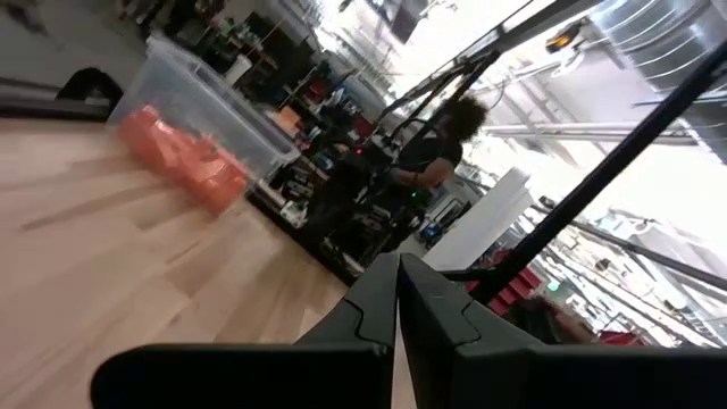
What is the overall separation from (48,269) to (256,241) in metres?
0.343

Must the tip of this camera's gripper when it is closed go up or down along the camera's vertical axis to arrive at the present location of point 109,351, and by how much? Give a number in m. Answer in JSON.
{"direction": "down", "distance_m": 0.089}

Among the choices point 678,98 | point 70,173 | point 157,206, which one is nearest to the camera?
point 70,173

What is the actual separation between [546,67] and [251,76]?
12.172ft

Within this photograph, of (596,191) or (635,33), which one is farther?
(635,33)

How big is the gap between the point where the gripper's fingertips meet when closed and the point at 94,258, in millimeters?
343

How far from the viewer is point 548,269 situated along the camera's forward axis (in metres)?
4.898

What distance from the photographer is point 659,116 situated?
73.2 cm

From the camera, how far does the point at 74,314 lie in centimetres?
27.6

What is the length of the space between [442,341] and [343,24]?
5608 mm

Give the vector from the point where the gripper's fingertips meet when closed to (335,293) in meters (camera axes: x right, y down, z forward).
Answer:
(-0.068, 0.146, 0.596)

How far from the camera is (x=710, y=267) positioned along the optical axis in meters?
3.605

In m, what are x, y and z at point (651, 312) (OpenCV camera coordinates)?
(3.327, 1.228, 4.235)

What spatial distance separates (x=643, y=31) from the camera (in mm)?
2199

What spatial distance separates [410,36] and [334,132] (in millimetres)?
3705

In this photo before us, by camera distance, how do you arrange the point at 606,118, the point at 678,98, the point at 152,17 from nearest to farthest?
1. the point at 678,98
2. the point at 606,118
3. the point at 152,17

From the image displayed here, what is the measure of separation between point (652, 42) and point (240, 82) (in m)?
4.598

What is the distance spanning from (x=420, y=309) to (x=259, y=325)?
1.344 feet

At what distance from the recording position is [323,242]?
79.4cm

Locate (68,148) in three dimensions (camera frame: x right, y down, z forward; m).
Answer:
(-0.354, -0.071, 0.433)

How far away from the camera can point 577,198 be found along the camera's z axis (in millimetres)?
761

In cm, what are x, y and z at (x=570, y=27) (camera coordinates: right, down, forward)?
(175.2, -153.7, 311.0)

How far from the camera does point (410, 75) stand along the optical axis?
5.029 meters

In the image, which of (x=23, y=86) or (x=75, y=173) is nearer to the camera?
(x=75, y=173)

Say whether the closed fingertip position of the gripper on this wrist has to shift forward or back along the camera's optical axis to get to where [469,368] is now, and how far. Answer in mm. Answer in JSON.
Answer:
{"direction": "back", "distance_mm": 56}

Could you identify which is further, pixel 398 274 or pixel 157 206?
pixel 157 206

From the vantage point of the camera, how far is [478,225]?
522.9 centimetres
